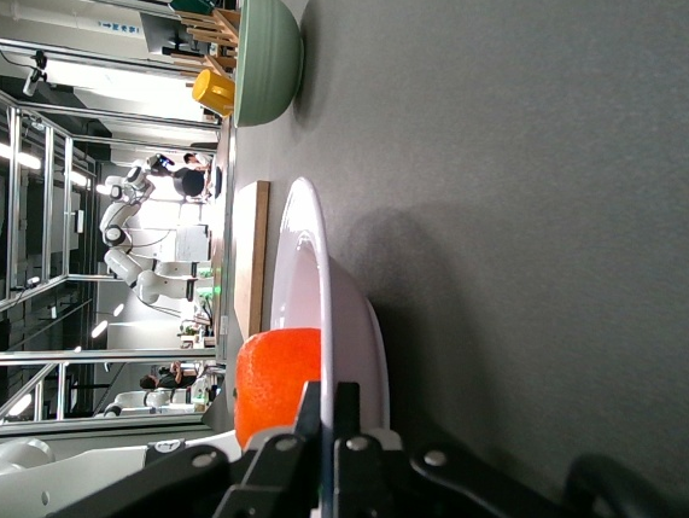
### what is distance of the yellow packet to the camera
not in view

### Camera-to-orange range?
0.200 metres

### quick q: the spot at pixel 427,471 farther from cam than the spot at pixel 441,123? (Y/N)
N

